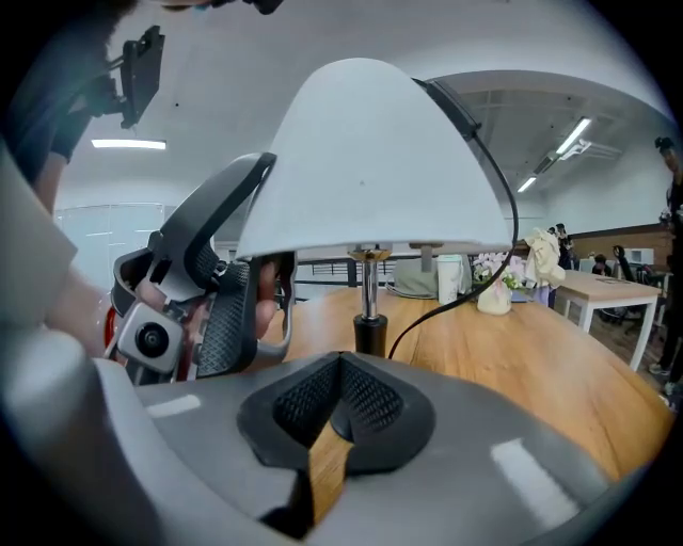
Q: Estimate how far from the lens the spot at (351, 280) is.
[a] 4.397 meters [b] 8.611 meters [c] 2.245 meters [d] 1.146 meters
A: d
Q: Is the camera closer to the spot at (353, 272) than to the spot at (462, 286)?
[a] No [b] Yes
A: a
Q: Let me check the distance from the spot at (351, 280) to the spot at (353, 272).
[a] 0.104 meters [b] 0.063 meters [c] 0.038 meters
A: b
